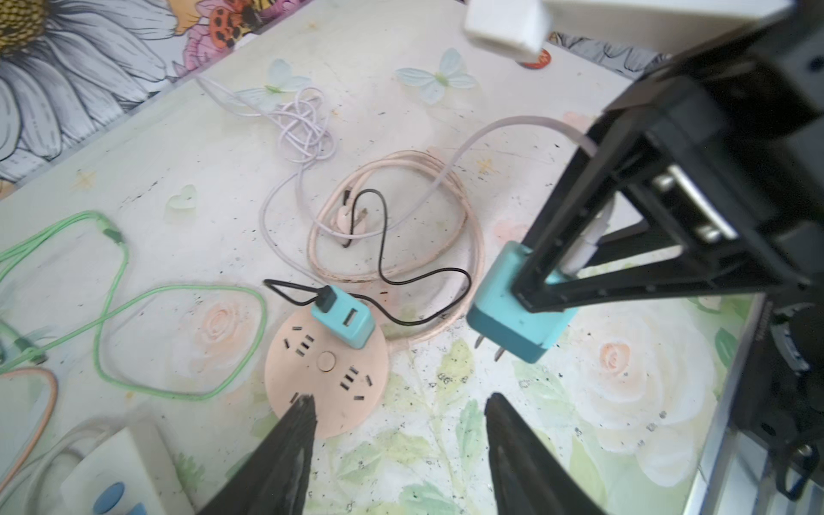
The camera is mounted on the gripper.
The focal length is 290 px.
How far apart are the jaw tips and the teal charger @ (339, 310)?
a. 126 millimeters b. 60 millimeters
a. 126 millimeters
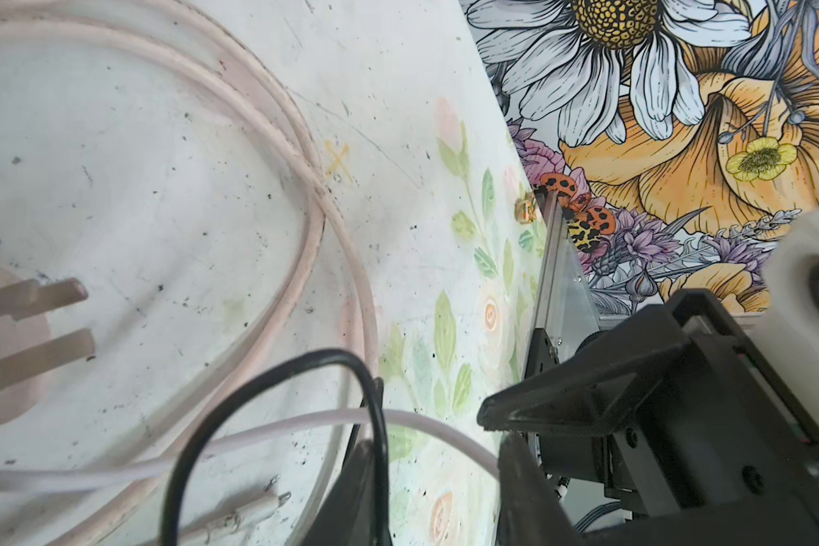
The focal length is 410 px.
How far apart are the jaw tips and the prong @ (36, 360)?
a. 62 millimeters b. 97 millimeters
b. 97 millimeters
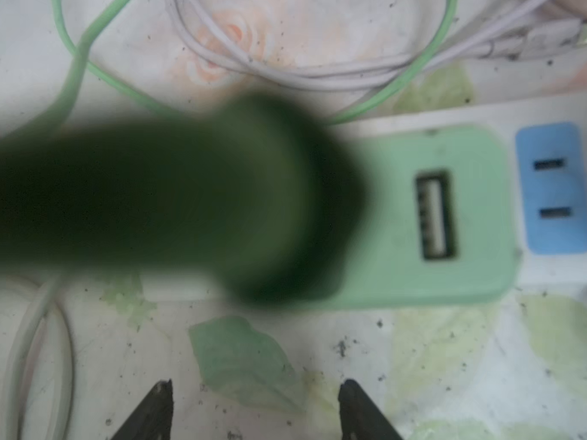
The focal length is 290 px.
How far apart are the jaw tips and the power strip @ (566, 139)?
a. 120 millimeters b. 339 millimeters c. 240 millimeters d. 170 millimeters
a. 120 millimeters
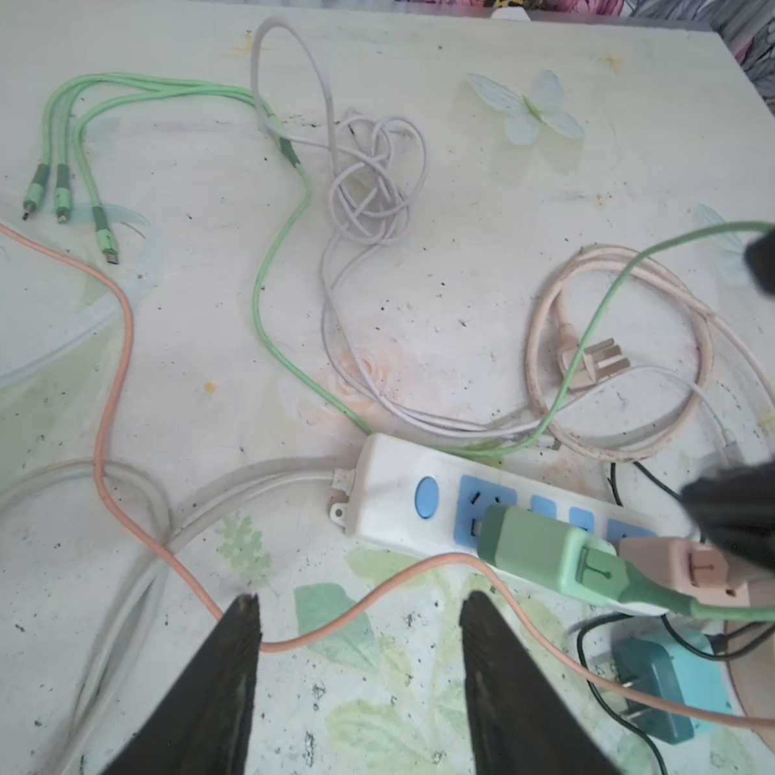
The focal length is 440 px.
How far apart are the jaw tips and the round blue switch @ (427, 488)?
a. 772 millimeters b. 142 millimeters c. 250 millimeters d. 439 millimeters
b. 142 millimeters
